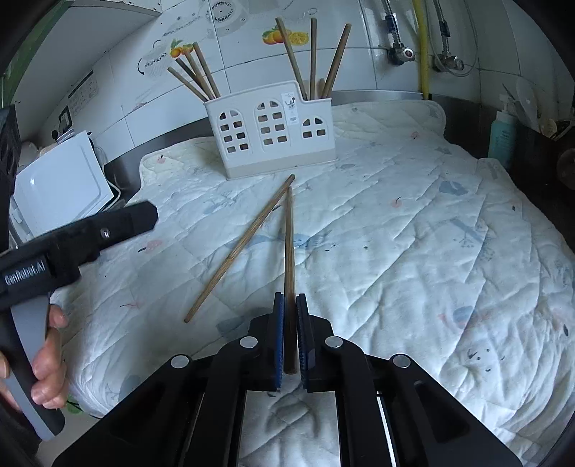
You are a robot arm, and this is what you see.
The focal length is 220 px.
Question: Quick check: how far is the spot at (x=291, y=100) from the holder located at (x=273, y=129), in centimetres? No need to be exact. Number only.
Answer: 5

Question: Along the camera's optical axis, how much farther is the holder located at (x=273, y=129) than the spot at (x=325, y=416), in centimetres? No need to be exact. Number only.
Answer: 22

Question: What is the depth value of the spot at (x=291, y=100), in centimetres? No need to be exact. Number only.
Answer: 27

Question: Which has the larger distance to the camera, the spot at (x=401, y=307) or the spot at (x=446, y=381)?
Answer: spot at (x=401, y=307)

